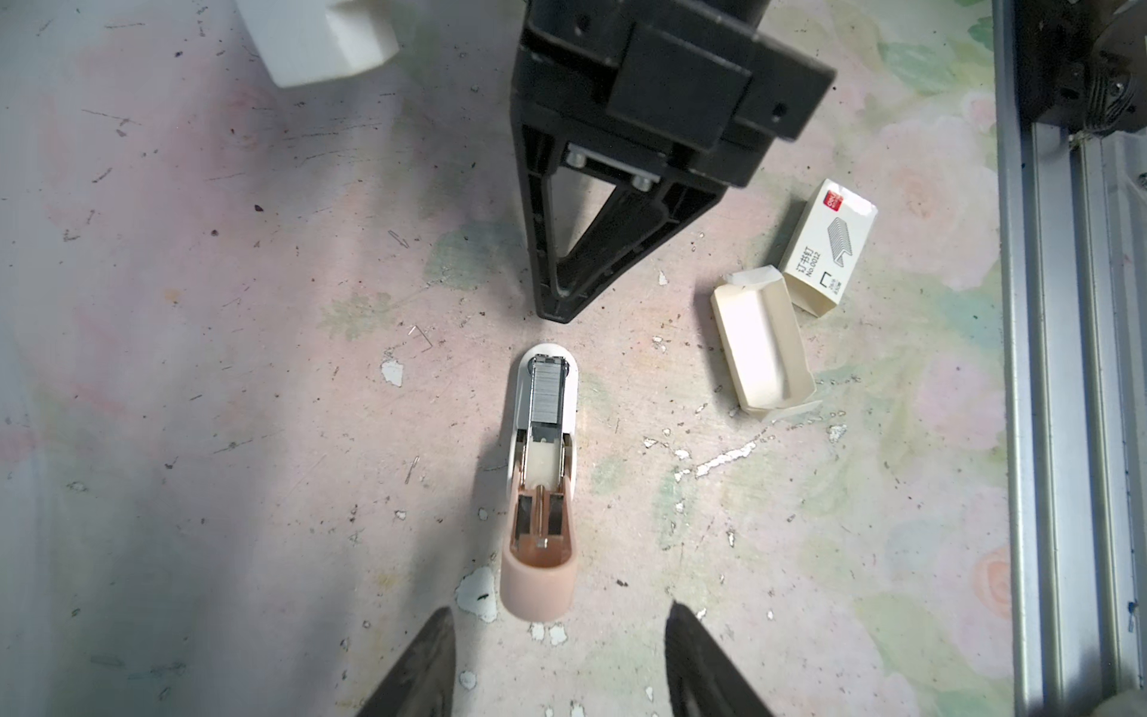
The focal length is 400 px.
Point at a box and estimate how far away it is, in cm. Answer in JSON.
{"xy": [822, 252], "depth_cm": 19.1}
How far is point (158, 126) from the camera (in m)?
0.196
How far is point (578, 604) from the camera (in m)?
0.175
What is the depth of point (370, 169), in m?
0.200
